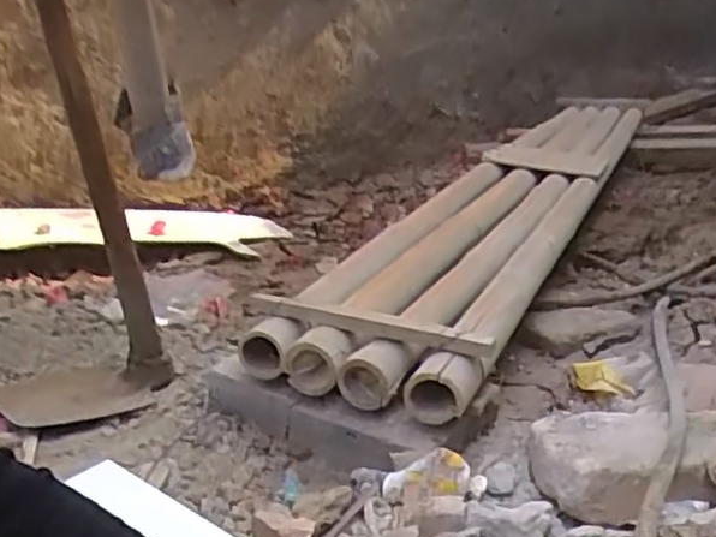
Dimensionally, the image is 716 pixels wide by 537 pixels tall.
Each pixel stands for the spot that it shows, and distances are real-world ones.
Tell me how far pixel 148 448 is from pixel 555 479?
51.8 cm

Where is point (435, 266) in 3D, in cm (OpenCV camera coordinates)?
(13.1, -0.4, 133.2)

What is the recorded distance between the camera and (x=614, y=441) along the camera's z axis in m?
0.891

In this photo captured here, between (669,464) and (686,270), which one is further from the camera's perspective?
(686,270)

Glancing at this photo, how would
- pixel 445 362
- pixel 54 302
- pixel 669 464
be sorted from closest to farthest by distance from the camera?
pixel 669 464, pixel 445 362, pixel 54 302

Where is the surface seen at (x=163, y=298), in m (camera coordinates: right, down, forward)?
(-0.355, 0.057, 1.502)

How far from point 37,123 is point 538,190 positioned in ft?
3.533

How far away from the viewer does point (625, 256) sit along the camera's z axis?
1.801 m

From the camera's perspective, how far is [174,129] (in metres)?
1.273

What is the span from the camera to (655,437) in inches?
34.98

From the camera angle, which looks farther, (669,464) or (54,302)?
(54,302)

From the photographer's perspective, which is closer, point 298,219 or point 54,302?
point 54,302

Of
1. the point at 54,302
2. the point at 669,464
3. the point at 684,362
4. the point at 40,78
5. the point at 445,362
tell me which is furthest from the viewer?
the point at 40,78

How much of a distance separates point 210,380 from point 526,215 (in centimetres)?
76.8

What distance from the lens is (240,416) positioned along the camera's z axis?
3.608ft

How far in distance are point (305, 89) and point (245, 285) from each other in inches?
25.42

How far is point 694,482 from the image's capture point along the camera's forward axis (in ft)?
2.669

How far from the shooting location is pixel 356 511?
0.899 m

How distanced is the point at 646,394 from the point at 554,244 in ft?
1.198

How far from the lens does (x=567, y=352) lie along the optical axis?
128.5 cm

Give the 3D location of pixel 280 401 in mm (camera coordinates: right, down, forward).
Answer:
(-103, 179, 1070)

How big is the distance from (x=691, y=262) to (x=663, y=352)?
45.6cm

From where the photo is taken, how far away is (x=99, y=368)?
124.8 centimetres
